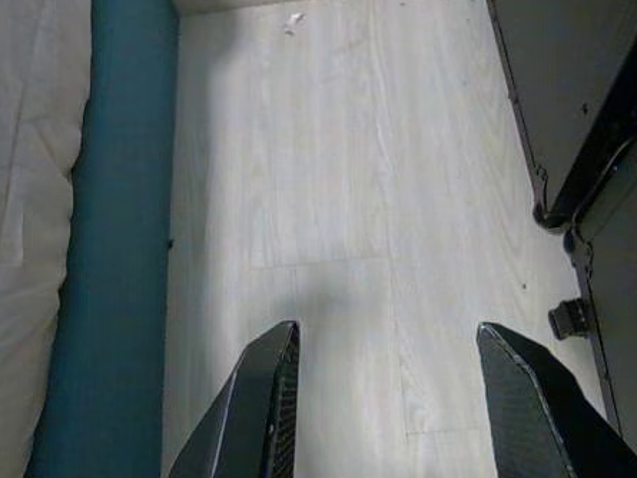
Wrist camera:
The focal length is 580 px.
Operator: So which is further, the point at <341, 256> or the point at <584, 191>?
(A) the point at <341, 256> (B) the point at <584, 191>
Robot: A
Operator: So which is further, the point at <470, 447> or the point at <513, 166>?
(A) the point at <513, 166> (B) the point at <470, 447>
Robot: A
Operator: So which is further, the point at <274, 136> or the point at <500, 19>?
(A) the point at <500, 19> (B) the point at <274, 136>
Robot: B
Operator: Depth reading at the point at <248, 57>?
(A) 777.2 centimetres (B) 190.8 centimetres (C) 385.1 centimetres (D) 94.6 centimetres
Robot: D
Operator: how far apart the point at <274, 136> and the point at <513, 166>
(A) 73.4 centimetres (B) 34.8 centimetres
Robot: B
Operator: What distance is there between the point at <341, 256> and the point at <584, 191>?
(A) 14.8 centimetres (B) 68.6 centimetres (C) 31.9 centimetres (D) 6.9 centimetres
Robot: C
